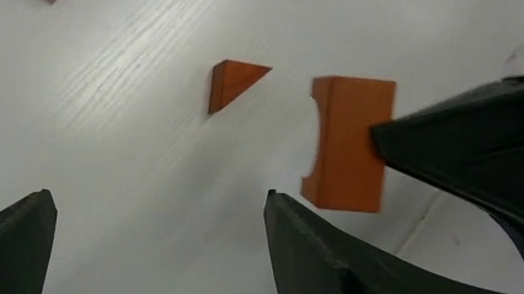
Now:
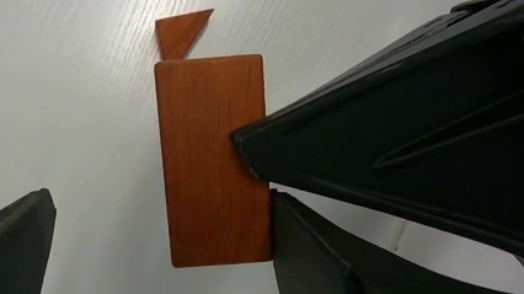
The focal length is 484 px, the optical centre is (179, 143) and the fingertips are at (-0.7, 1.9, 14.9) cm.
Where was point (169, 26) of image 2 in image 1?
[233, 68]
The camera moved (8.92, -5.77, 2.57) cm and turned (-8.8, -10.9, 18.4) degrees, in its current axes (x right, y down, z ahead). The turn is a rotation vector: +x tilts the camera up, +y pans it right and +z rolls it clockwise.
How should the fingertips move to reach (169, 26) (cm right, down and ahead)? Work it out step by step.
In image 1: (233, 68)
Lens distortion: small
Corrected for the turn = (233, 68) rotated by (8.8, 10.9, -18.4) degrees = (291, -44)
Disparity in x = 291 - 169 = 122 px
Pixels from centre = 291 - 179 = 112 px
Depth = (focal length × move right - pixels from centre × move ahead) / disparity = (484 × 8.92 - 112 × 2.57) / 122 = (4317.28 - 287.84) / 122 = 4029.44 / 122 = 33.0 cm
Right of the camera = (x - centre x) × depth / focal length = (169 - 179) × 33.0 / 484 = -0.7 cm
Down from the camera = (y - centre y) × depth / focal length = (26 - 143) × 33.0 / 484 = -8.0 cm
Offset = (right, down, depth) - fingertips = (-0.7, -8.0, 33.0) - (-0.7, 1.9, 14.9) = (0.0, -9.9, 18.1) cm
Between the fingers? no
